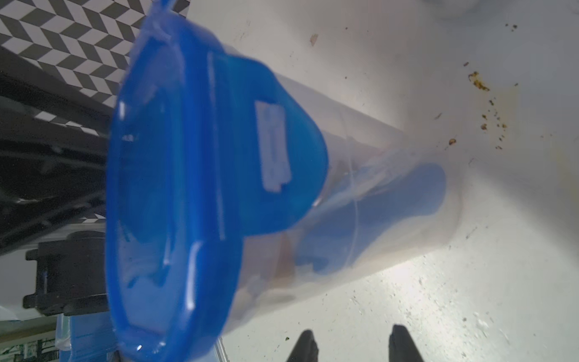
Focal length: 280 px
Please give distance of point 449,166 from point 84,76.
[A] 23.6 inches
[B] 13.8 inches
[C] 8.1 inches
[A]
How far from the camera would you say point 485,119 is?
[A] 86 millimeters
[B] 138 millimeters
[B]
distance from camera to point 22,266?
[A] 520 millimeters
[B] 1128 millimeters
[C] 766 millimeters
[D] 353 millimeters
[D]
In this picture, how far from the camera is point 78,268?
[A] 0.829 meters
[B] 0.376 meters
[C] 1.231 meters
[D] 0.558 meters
[B]
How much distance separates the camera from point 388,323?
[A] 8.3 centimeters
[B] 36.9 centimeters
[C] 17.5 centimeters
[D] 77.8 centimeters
[C]
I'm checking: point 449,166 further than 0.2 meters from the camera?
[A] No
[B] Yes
[A]
